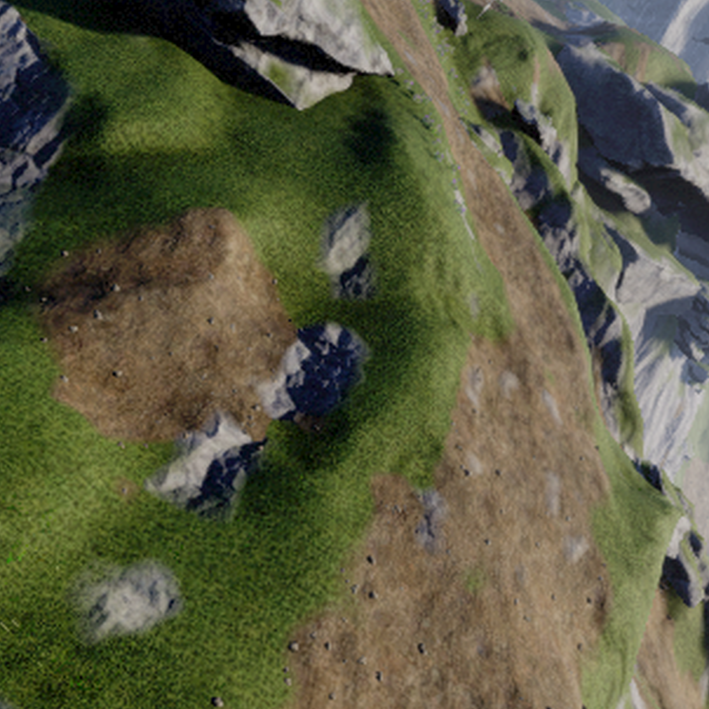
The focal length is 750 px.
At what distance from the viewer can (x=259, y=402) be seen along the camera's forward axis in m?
26.5

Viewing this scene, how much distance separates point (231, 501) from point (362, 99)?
23.9m

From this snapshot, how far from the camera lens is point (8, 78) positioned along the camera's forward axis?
30.0 metres

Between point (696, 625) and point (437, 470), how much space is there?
31.4 m

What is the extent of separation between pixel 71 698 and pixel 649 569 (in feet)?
82.5

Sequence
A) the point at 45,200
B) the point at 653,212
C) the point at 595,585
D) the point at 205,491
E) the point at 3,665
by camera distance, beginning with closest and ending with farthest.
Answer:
the point at 3,665 → the point at 205,491 → the point at 45,200 → the point at 595,585 → the point at 653,212

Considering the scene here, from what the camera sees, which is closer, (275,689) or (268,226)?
(275,689)

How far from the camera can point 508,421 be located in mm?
32758

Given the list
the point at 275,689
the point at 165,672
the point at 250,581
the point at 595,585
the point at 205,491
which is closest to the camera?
the point at 165,672

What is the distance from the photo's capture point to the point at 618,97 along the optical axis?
226ft

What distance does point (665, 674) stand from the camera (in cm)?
4373

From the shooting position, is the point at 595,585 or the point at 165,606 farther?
the point at 595,585

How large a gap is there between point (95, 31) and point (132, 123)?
554 centimetres

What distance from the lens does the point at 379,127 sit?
3653cm

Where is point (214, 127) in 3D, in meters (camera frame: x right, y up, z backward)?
(-5.99, 9.74, -32.81)

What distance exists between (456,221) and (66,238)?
59.2ft

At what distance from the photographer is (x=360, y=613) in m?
22.1

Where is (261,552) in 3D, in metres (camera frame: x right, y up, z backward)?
(-2.69, -5.82, -21.86)

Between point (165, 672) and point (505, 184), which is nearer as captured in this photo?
point (165, 672)

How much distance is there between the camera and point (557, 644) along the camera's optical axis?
26745mm

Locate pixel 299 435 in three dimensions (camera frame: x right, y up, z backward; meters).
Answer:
(-1.90, -2.84, -26.12)

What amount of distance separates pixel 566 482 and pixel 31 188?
24665 mm

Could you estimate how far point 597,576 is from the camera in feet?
99.8
